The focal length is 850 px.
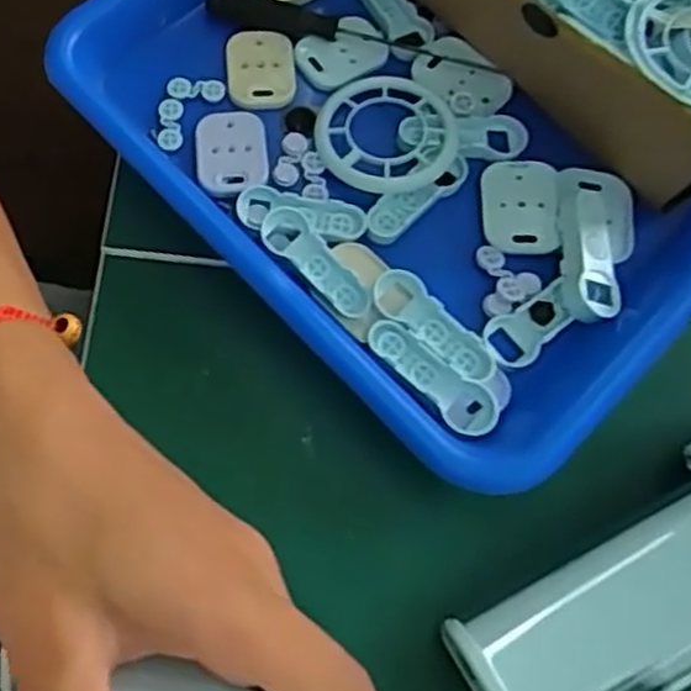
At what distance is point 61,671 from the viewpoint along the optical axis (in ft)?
0.665

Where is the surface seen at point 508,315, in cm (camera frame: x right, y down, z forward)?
(5.8, -1.4, 34.1)

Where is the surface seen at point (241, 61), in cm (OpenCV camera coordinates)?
(-4.5, -12.6, 36.0)

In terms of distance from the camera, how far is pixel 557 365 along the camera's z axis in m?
0.338

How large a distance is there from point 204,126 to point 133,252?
0.206ft

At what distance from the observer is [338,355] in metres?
0.308

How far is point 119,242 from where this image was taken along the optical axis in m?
0.334

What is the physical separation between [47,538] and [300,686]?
69 mm

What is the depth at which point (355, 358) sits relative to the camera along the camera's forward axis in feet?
1.011

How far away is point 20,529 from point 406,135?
22.4 centimetres

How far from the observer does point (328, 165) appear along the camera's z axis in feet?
1.152

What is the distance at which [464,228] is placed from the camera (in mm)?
357

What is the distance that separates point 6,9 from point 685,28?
1.498 feet

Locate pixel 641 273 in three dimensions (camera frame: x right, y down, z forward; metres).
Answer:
(0.106, -0.031, 0.349)

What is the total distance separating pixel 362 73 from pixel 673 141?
0.403 ft

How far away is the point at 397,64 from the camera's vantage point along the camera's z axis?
37.0 centimetres

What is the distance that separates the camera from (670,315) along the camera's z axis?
33.4 cm

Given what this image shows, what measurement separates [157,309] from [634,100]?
0.190 metres
